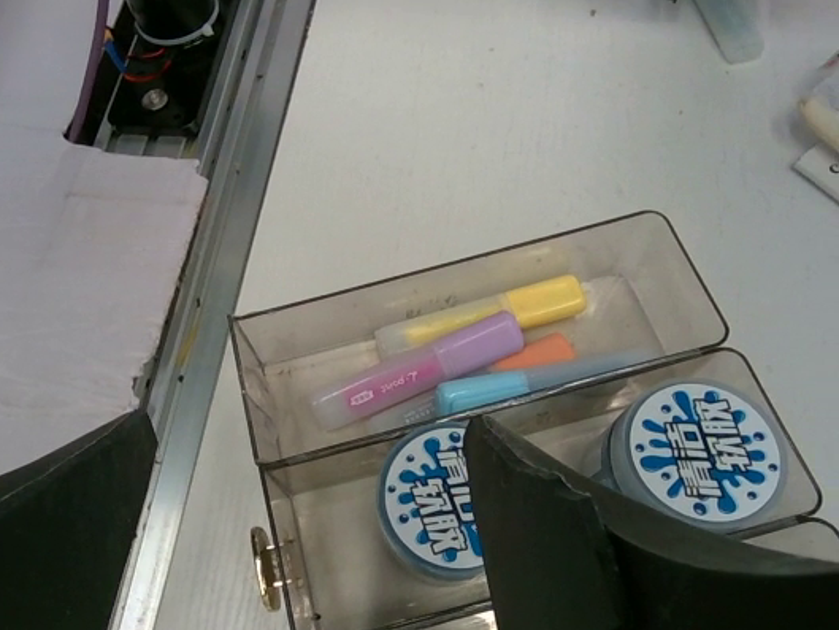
Input: Which side of the gripper, right or left, faces toward the yellow highlighter at (549, 300) in the camera image?
(A) right (B) left
Output: A
Input: If rows were numbered upward starting from the bottom edge, which of the yellow highlighter at (549, 300) or the blue highlighter at (457, 395) would be in a higher-numbered row?
(A) the blue highlighter (B) the yellow highlighter
Output: B
Input: Would a small leftward step of the gripper, as seen by the wrist camera, shrink its side-to-side gap to the blue highlighter at (457, 395)?
(A) yes (B) no
Output: B
